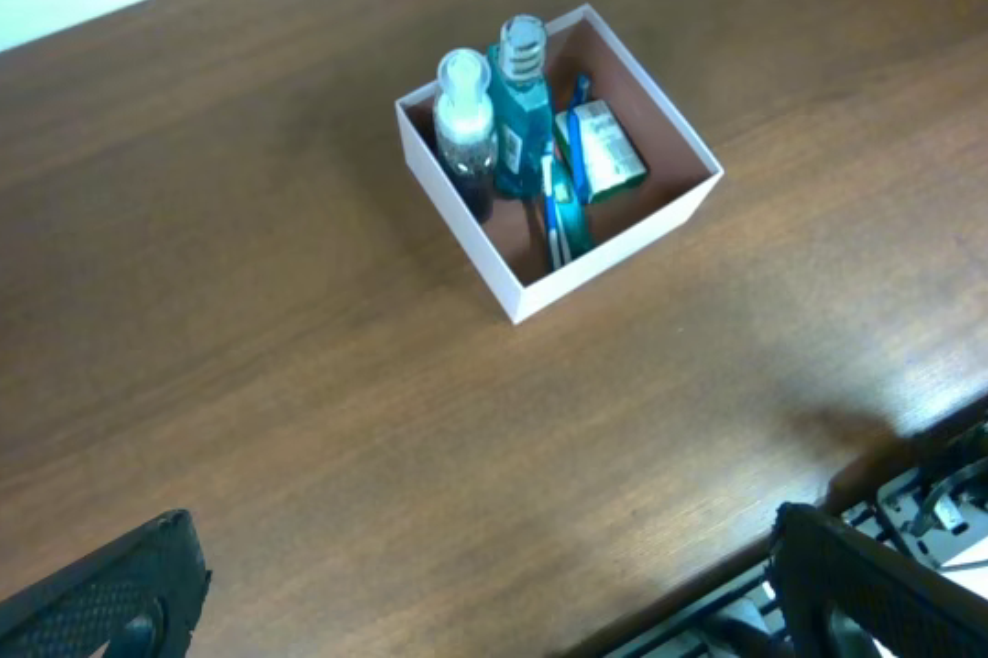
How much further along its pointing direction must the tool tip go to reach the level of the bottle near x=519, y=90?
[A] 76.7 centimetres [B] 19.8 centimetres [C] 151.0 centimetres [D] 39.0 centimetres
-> [D]
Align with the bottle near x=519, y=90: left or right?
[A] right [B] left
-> [A]
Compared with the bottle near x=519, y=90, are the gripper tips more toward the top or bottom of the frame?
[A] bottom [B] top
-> [A]
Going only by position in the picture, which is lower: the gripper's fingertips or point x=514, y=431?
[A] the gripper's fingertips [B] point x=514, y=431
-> [A]
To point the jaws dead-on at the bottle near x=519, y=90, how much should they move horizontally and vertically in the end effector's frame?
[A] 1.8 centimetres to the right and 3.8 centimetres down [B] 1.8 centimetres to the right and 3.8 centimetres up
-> [B]
